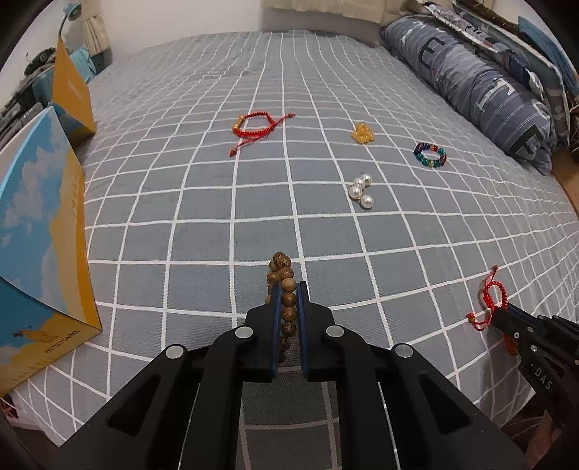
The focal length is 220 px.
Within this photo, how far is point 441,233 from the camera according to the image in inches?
7.13

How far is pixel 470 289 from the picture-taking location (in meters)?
0.151

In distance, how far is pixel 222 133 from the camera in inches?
9.72

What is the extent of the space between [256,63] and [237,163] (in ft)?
1.679

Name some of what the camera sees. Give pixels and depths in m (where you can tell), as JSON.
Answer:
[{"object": "checked bedspread", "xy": [203, 203], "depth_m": 0.181}, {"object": "wooden bead bracelet", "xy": [284, 286]}]

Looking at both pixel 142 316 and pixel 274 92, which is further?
pixel 274 92

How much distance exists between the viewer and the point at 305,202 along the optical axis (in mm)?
187

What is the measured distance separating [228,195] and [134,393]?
16.9cm

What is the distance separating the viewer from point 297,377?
0.112 metres

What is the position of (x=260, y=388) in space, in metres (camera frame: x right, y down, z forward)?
(-0.016, 0.088, 0.107)

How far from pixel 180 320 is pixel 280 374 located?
7.3cm

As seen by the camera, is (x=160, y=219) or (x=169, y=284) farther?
(x=160, y=219)

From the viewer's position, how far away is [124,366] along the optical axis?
10.3 centimetres

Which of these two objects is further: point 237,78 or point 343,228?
point 237,78

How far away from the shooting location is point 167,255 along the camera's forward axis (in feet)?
0.503

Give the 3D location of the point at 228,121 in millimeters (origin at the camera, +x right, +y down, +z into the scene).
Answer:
(-82, -160, 269)

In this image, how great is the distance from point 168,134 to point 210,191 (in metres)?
0.148

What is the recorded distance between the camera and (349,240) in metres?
0.169
